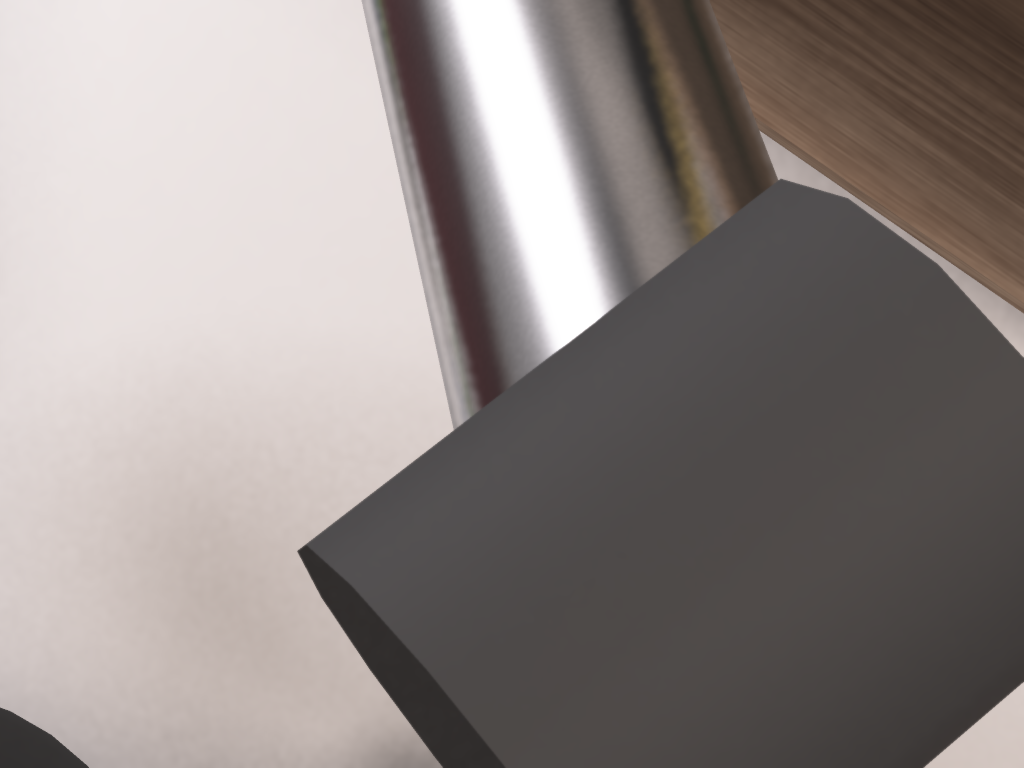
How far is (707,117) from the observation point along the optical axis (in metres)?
0.26

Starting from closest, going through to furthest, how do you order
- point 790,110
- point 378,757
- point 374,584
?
1. point 374,584
2. point 378,757
3. point 790,110

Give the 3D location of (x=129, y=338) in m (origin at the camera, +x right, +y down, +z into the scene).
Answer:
(-0.131, -0.016, 0.762)

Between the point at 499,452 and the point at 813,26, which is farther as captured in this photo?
the point at 813,26

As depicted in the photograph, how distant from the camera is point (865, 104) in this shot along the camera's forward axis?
2.576 ft

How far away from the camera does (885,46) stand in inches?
31.19

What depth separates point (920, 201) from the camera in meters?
0.77

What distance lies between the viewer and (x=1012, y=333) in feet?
2.52

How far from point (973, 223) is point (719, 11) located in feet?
0.39

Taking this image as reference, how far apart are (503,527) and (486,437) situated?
14 mm

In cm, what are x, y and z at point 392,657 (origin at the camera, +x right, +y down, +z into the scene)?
(-1.2, 2.8, 22.8)

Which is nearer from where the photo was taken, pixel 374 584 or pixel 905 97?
pixel 374 584

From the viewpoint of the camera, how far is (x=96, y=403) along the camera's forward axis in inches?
29.71

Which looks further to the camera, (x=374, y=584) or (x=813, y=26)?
(x=813, y=26)

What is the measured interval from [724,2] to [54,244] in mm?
252

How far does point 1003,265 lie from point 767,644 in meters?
0.58

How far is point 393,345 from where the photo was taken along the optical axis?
76.3 cm

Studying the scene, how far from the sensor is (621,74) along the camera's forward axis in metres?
0.26

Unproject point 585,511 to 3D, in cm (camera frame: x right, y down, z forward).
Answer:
(0.7, 1.2, 21.4)

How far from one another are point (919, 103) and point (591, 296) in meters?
0.57

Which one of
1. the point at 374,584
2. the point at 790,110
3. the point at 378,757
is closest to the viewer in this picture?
the point at 374,584

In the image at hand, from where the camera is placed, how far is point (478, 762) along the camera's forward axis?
0.22m

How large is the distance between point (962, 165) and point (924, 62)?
0.135ft
